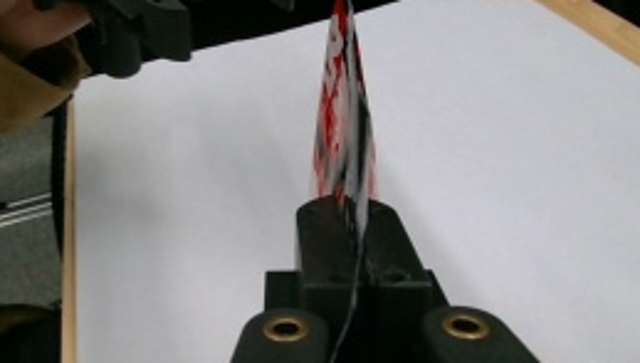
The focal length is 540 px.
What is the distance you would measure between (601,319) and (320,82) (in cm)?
31.6

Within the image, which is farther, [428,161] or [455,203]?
[428,161]

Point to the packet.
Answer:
(342, 107)

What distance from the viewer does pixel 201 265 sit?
0.37 meters

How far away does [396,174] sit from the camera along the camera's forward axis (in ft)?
1.38

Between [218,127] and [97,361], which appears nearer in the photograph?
[97,361]

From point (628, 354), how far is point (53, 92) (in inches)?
14.65

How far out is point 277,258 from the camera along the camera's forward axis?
0.37 metres

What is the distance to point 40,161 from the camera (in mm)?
1549

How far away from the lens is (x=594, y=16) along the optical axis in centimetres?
59.5

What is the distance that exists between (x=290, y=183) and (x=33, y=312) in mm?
260

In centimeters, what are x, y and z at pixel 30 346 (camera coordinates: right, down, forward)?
(-23.7, 13.5, 42.2)

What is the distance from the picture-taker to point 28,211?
139.1 centimetres

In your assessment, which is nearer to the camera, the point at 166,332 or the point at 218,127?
the point at 166,332

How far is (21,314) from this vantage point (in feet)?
1.47

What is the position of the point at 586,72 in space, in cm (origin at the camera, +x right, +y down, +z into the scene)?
(24.0, -9.8, 49.9)

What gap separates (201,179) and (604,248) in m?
0.29

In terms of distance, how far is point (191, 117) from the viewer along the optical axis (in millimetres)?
497
